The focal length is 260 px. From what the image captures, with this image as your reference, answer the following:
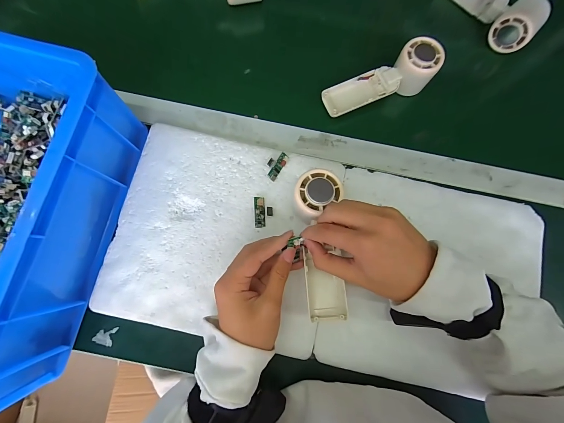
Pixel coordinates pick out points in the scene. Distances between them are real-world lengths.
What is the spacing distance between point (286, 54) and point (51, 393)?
1233mm

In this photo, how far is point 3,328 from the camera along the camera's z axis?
0.218m

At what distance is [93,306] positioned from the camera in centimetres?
31.3

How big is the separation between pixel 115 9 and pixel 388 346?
0.731 metres

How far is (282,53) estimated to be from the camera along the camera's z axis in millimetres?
465

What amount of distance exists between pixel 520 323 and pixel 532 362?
36 millimetres

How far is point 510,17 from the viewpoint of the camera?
378mm

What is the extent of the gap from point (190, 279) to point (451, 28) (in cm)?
59.8

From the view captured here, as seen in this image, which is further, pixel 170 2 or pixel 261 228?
pixel 170 2

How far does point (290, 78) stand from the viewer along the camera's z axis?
0.484 m

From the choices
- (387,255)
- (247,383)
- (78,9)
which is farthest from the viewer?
(78,9)

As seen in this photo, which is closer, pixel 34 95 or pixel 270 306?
pixel 270 306

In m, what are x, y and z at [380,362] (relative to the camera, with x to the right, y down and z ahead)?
(0.118, 0.182, 0.315)

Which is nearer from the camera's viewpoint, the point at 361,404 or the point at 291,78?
the point at 361,404

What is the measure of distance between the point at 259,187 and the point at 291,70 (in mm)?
267

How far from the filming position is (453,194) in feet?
1.165

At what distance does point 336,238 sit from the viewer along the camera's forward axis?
24.1 cm

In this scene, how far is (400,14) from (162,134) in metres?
0.507

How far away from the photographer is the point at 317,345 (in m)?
0.316

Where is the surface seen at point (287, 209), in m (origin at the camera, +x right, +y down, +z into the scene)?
(0.007, -0.002, 0.340)

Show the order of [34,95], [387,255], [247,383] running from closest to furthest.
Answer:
[387,255]
[247,383]
[34,95]

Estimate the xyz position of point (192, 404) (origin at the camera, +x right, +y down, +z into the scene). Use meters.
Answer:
(-0.087, 0.188, 0.254)

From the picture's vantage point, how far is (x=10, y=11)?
427 millimetres
